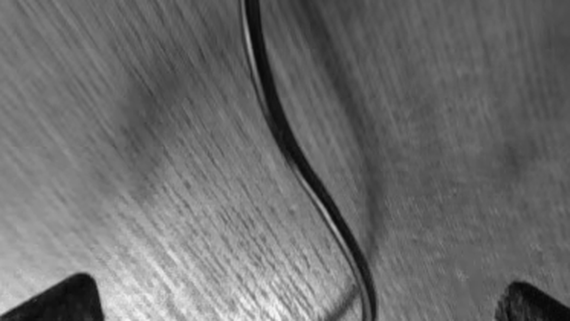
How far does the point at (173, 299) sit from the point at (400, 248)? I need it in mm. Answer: Around 57 mm, point to point.
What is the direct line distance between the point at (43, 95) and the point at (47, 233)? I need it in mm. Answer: It's about 34 mm.
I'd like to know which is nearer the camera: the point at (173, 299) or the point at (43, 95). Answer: That's the point at (43, 95).
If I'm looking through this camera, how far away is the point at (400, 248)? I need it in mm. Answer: Close to 116 mm.
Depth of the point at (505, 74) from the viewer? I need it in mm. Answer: The depth is 93 mm.
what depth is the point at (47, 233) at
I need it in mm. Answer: 116 mm, roughly.
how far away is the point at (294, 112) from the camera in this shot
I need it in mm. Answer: The camera is 99 mm from the point at (294, 112).
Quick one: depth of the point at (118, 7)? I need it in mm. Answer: 90 mm, roughly.
